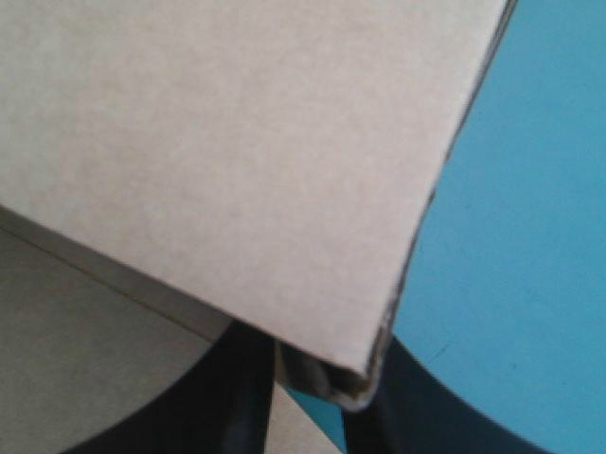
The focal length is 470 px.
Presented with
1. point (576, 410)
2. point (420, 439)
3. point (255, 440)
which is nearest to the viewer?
point (420, 439)

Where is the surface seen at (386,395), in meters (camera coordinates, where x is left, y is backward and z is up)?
(-0.014, -0.076, -0.031)

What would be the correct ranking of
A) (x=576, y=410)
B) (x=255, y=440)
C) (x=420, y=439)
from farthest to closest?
(x=576, y=410)
(x=255, y=440)
(x=420, y=439)

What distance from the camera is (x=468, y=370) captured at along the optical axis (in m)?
0.246

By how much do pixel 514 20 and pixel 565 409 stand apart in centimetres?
23.0

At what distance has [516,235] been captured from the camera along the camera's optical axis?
0.265 m

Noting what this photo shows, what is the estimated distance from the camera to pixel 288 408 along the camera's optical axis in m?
0.232

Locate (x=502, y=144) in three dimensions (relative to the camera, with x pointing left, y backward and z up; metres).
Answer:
(-0.119, -0.281, 0.036)

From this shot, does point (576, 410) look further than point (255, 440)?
Yes

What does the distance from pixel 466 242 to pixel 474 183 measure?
3.6cm

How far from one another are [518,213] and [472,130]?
56 millimetres

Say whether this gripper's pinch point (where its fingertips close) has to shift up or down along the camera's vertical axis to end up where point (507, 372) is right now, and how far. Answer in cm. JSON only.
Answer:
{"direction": "down", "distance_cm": 5.5}

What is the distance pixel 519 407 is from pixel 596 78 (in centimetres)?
19.9

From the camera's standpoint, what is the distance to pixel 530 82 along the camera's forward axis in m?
0.290

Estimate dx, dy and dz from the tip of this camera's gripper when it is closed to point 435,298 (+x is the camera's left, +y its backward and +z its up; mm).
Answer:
(-71, -135, -19)

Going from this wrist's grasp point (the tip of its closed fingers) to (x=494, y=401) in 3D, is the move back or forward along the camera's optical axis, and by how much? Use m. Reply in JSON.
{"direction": "forward", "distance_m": 0.119}

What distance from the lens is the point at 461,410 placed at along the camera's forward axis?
0.072m

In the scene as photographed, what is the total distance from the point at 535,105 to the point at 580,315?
0.125 metres

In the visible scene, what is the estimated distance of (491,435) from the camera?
6.4 cm

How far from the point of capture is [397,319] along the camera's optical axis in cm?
25.5

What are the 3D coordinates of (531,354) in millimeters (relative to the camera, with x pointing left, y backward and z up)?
(-120, -248, -78)

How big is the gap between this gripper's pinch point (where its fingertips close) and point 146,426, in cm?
6.2

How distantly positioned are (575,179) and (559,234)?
3.5 centimetres

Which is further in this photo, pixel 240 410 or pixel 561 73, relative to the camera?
pixel 561 73

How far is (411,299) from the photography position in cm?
25.8

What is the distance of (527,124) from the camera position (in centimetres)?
28.3

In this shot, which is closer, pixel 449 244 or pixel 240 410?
pixel 240 410
